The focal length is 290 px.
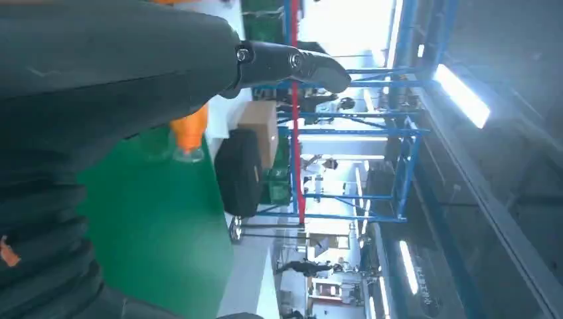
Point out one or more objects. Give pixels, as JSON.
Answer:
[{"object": "black case", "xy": [240, 171]}]

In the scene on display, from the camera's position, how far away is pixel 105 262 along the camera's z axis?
424mm
